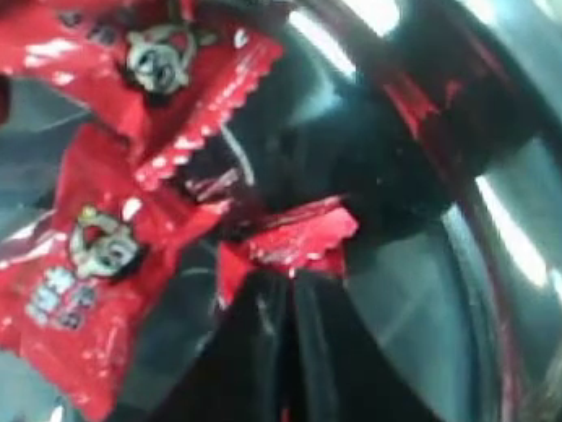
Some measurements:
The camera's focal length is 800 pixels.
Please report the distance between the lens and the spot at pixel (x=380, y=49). 11.6 centimeters
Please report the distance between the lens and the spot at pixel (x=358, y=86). 12.4 centimeters
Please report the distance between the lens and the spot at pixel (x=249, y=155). 13.0 centimeters
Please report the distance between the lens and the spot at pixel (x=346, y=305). 10.6 centimeters
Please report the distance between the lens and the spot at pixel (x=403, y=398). 8.5 centimeters
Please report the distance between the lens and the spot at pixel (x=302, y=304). 10.5 centimeters
